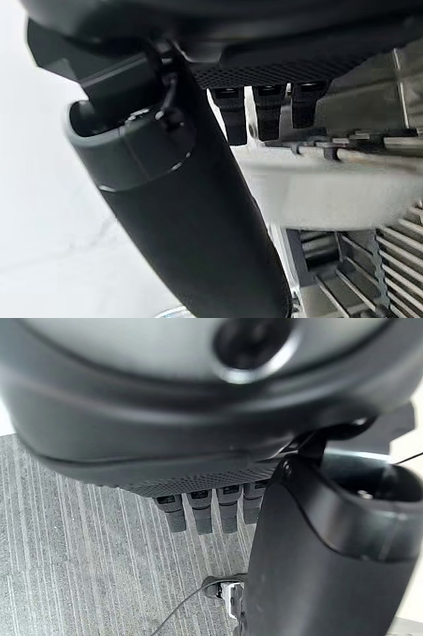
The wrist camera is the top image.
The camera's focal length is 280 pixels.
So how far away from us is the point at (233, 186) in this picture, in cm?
Close to 6.5 centimeters.
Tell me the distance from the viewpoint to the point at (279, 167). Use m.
Roughly 0.119 meters.
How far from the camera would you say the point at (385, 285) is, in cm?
Roughly 25.7 centimeters from the viewpoint.
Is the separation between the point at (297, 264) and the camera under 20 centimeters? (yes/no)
no
